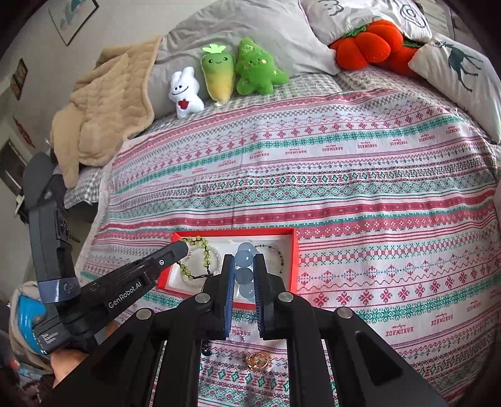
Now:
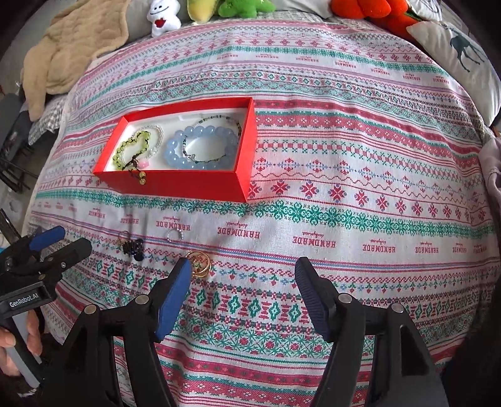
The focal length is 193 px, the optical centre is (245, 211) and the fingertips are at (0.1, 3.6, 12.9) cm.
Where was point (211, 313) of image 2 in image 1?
[269, 393]
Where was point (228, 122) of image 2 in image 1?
[276, 251]
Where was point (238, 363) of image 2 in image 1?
out of view
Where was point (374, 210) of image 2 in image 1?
[396, 302]
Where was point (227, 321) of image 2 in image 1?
[282, 397]
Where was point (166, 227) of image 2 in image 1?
[230, 332]
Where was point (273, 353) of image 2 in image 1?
out of view
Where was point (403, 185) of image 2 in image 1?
[422, 270]
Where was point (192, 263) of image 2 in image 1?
[253, 358]
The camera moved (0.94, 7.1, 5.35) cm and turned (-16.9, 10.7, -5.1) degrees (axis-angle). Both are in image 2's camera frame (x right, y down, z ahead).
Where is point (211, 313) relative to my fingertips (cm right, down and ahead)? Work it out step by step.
In image 1: (269, 393)
Lens distortion: too large to triangulate
Depth: about 15.4 cm
Right of the camera: about -3.1 cm
Down from the camera: about 9.2 cm
Offset = (right, down, depth) - fingertips = (-3.1, 9.2, 15.4) - (0.1, 3.6, 12.9) = (-3.2, 5.6, 2.5) cm
Would the fingertips close on that exact spot? no
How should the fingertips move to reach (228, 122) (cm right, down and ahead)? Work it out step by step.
In image 1: (276, 251)
Lens distortion: too large to triangulate
Depth: about 18.3 cm
Right of the camera: about -1.7 cm
Down from the camera: about -9.1 cm
Offset = (right, down, depth) - fingertips = (-1.7, -9.1, 18.3) - (0.1, 3.6, 12.9) = (-1.8, -12.7, 5.4) cm
Would the fingertips close on that exact spot? no
